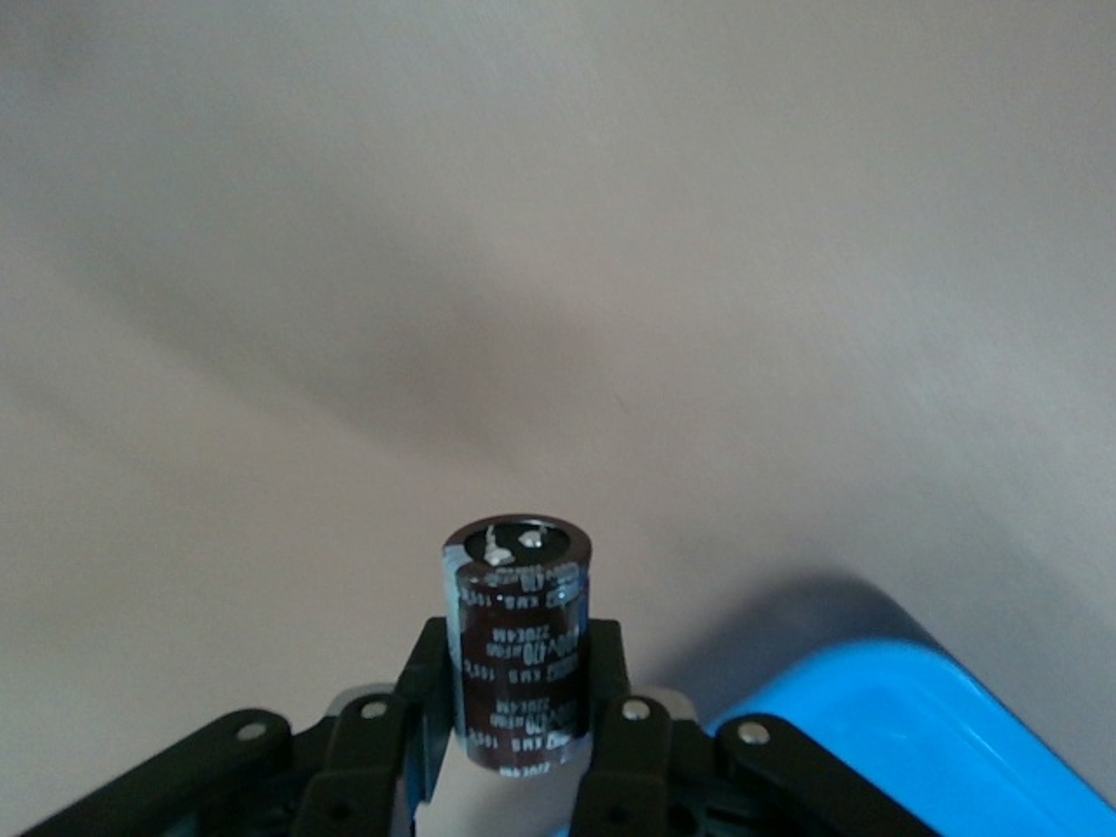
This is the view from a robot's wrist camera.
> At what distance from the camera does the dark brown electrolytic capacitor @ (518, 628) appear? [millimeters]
127
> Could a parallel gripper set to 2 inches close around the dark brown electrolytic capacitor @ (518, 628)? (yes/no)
yes
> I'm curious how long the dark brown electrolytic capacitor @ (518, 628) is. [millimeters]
53
